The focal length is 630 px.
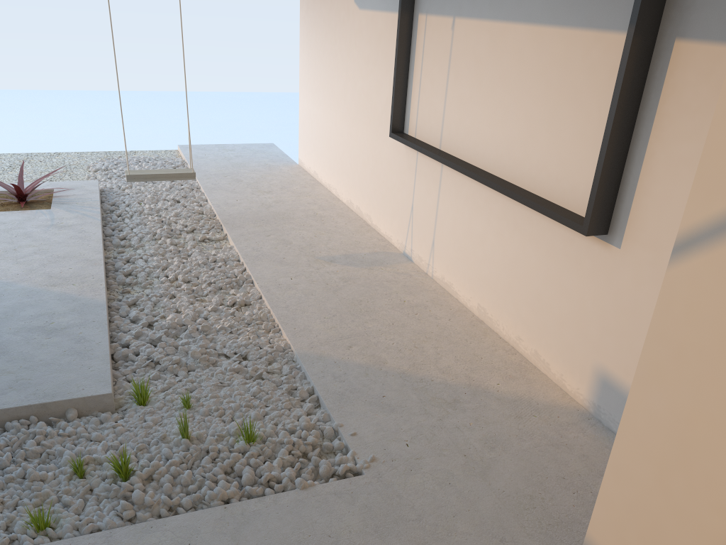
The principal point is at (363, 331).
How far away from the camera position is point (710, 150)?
3.61 feet

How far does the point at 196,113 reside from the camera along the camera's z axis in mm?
12712

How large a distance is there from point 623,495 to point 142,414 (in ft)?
6.11

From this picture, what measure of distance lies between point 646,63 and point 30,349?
2.75 metres

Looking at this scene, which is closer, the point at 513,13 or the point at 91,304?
the point at 513,13

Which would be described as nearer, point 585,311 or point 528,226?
point 585,311

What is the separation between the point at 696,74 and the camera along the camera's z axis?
203 cm

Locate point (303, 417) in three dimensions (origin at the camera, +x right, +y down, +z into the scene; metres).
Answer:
(-0.24, 0.35, 2.53)

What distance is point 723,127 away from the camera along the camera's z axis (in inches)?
42.2

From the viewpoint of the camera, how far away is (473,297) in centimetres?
351

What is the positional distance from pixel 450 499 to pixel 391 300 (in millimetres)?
1629

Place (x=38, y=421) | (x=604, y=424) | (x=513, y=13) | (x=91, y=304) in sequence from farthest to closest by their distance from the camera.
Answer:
(x=91, y=304)
(x=513, y=13)
(x=604, y=424)
(x=38, y=421)

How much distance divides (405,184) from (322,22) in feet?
6.71

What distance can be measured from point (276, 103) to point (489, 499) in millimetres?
13821

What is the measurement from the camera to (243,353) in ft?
9.96

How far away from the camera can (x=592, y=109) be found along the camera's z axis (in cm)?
245

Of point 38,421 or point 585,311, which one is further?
point 585,311

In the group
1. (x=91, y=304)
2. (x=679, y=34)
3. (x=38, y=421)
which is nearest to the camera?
(x=679, y=34)

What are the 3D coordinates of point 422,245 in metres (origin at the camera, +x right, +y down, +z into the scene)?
(0.38, -0.56, 4.02)

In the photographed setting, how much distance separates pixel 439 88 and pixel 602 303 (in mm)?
1682

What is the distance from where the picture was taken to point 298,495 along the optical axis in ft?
7.08

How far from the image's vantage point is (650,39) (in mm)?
2148

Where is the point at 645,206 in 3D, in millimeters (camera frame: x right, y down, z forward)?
(1034, -457, 2291)
